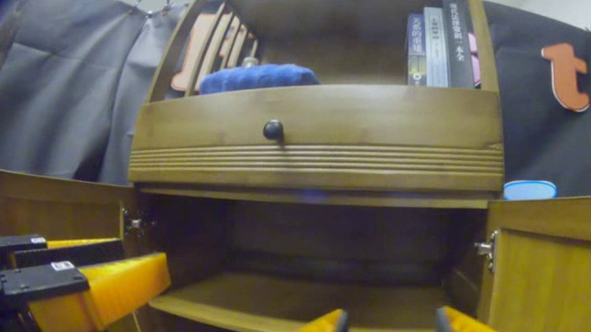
Input: Where in the image can you see an inner shelf? Not visible? Then just say 'absent'.
Output: [296, 307]
Input: Where along the depth axis is the surface at [423, 237], counting from the camera?
Output: 58.4cm
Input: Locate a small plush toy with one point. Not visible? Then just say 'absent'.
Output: absent
